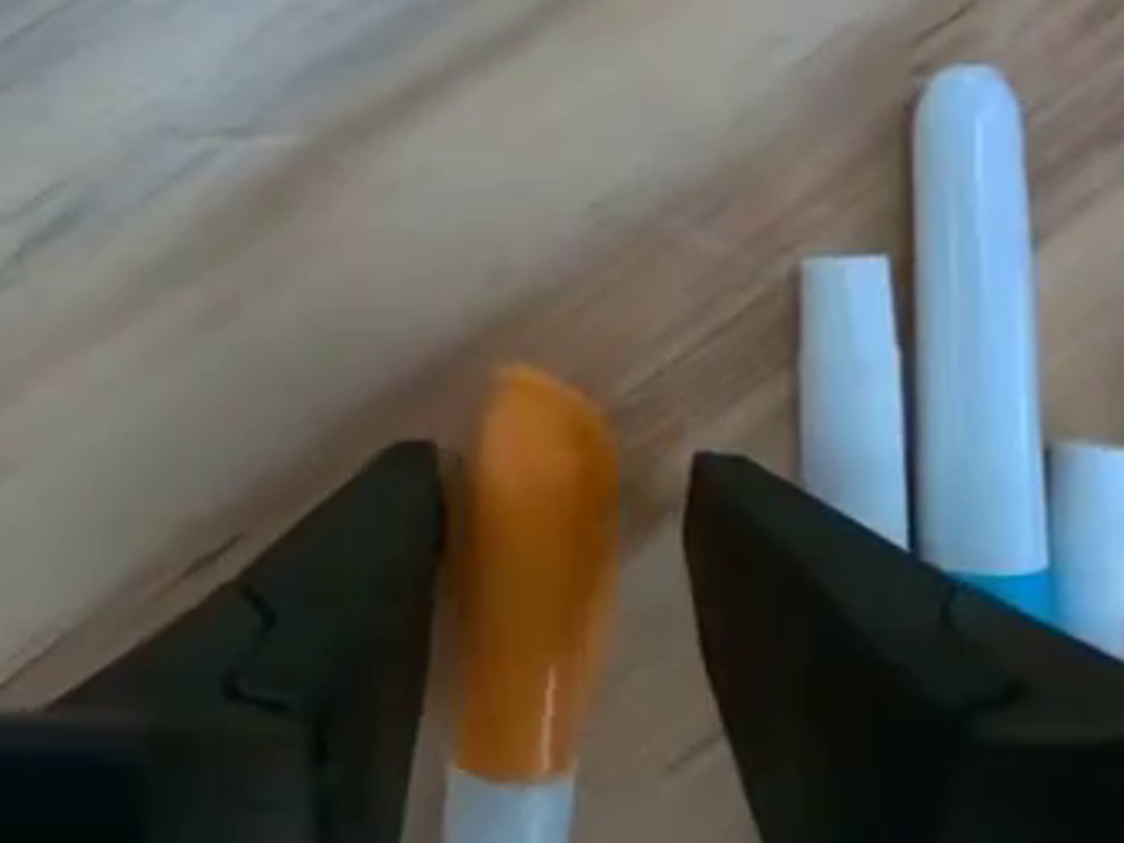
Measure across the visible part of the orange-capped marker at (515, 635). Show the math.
Real size ≈ 1.3 cm
Opposite edges: (463, 634), (603, 639)
Apparent size = √((603 − 463)² + (639 − 634)²) = 140 px
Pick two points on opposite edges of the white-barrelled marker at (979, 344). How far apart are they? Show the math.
Real size ≈ 1.0 cm
Opposite edges: (917, 348), (1034, 341)
Apparent size = √((1034 − 917)² + (348 − 341)²) = 117 px
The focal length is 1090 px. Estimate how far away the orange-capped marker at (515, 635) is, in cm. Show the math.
Distance = focal length × real size / apparent size = 1090 × 1.3 / 140 = 10.1 cm
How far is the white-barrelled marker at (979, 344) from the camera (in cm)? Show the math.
Distance = focal length × real size / apparent size = 1090 × 1.0 / 117 = 9.3 cm
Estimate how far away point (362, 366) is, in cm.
10.2
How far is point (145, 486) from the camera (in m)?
0.100
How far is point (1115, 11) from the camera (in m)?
0.108
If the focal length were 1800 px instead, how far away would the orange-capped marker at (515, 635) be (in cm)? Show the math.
Distance = focal length × real size / apparent size = 1800 × 1.3 / 140 = 16.7 cm
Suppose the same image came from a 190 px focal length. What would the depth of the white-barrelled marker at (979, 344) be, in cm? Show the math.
Distance = focal length × real size / apparent size = 190 × 1.0 / 117 = 1.6 cm
